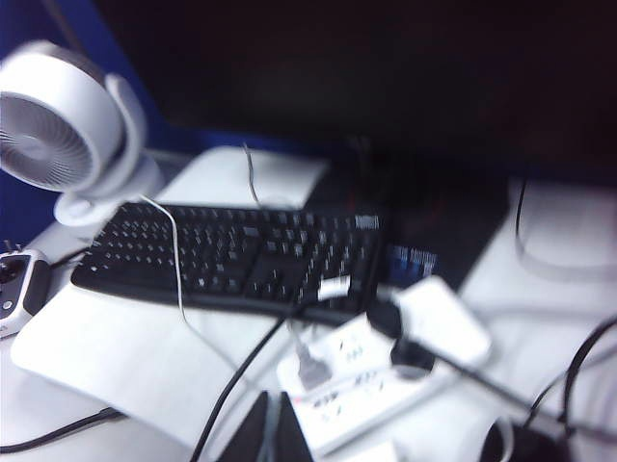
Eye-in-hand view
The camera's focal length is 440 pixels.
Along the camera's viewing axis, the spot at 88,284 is 0.610 m out.
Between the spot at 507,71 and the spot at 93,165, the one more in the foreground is the spot at 507,71.
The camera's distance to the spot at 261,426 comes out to 0.084 m.
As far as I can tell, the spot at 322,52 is 0.401 m from the camera.
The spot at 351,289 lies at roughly 0.466 m from the camera.
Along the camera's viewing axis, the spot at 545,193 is 0.536 m out.
